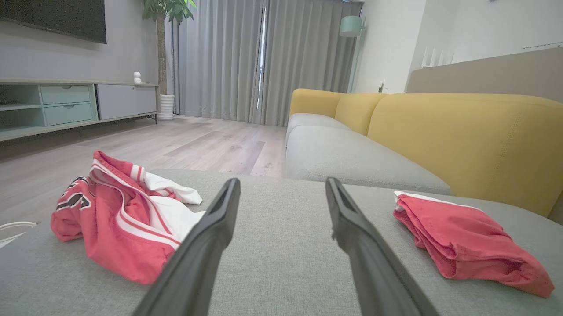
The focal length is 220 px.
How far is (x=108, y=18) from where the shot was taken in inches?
86.92

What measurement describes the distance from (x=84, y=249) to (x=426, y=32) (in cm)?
233.7

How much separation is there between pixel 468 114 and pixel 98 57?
3119 mm

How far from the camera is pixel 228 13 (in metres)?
3.362

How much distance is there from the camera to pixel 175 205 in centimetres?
31.5

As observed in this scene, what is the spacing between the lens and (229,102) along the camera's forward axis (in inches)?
148.49

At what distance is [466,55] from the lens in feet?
4.975

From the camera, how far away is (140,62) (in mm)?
2794

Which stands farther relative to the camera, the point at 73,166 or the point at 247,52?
the point at 247,52

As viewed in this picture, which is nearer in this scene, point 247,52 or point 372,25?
point 372,25

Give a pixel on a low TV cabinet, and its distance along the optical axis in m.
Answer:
(66, 105), 1.574 m

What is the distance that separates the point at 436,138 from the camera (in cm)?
92.6

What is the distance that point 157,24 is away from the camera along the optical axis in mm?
2785

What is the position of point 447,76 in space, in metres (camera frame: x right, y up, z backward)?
(1.054, 0.586, -1.330)

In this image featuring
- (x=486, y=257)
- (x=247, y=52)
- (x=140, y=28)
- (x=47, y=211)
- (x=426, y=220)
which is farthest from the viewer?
(x=247, y=52)

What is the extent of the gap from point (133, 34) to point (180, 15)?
0.644 metres

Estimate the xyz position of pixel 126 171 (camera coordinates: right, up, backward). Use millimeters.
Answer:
(-227, -6, -307)

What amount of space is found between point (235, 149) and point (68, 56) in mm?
1726
